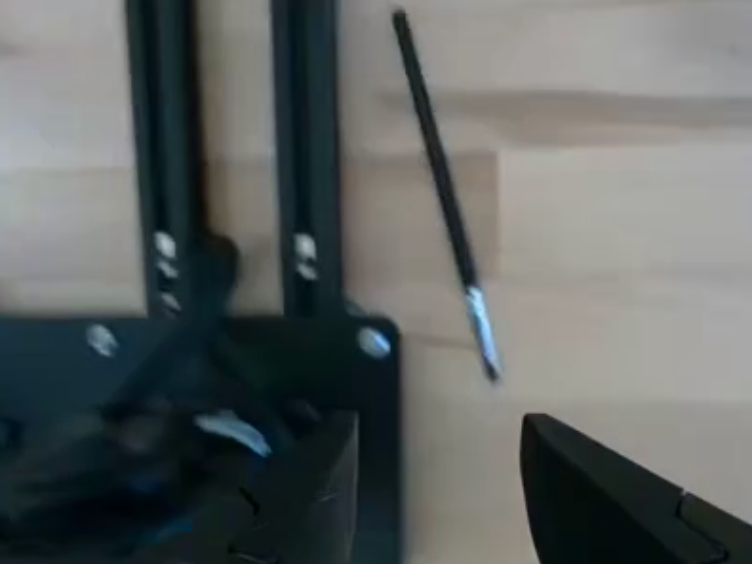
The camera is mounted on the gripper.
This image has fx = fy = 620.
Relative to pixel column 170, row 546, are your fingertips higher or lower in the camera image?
higher
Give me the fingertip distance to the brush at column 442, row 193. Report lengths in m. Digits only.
0.141
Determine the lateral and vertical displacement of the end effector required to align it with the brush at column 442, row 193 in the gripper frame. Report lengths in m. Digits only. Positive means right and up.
0.012, 0.025
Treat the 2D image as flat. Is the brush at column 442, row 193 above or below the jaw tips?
above
